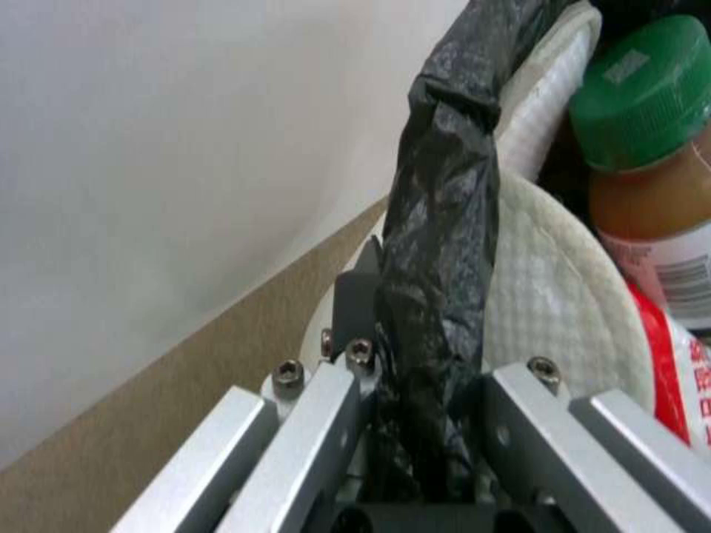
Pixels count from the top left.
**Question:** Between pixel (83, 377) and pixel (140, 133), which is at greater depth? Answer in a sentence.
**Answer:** Pixel (83, 377) is further away.

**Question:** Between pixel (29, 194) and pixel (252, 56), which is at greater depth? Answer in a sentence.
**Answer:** Pixel (252, 56) is further away.

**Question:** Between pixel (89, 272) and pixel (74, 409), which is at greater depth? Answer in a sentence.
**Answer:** Pixel (74, 409) is further away.

